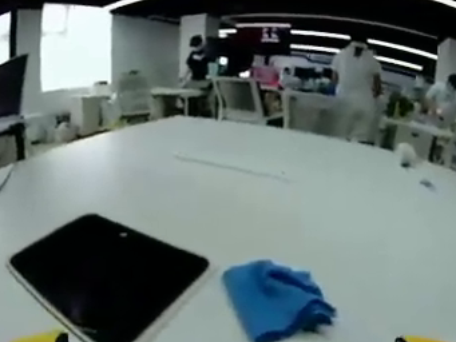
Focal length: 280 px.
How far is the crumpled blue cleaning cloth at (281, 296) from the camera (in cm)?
26.4
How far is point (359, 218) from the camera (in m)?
0.45
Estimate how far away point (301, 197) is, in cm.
51.2
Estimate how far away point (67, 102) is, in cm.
430.0
